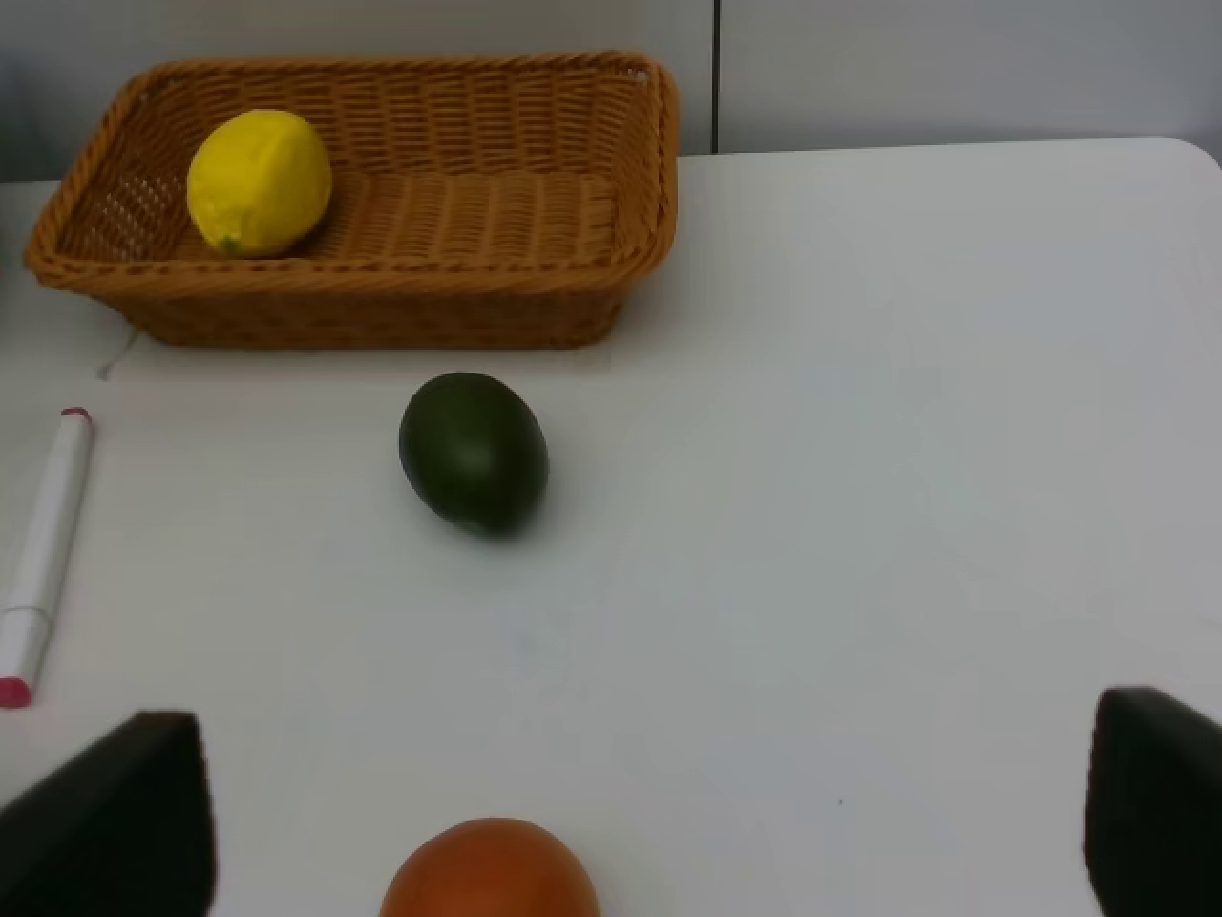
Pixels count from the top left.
> What gripper opening do I need for the green fruit near (474, 449)? (in centimetres)
I'd say 6.9 cm.
> I want to know how far the green fruit near (474, 449) is from the camera. (in centimetres)
The green fruit near (474, 449) sits about 45.9 cm away.
> Estimate depth: the lemon. (in centimetres)
It's 59.3 cm away.
> The orange-tan basket — real length? (in centimetres)
31.8 cm or so.
> What's the camera depth reading for the orange-red fruit near (491, 877)? (in centimetres)
Somewhere near 33.4 cm.
> please estimate depth for the orange-tan basket
(in centimetres)
I'd say 54.9 cm.
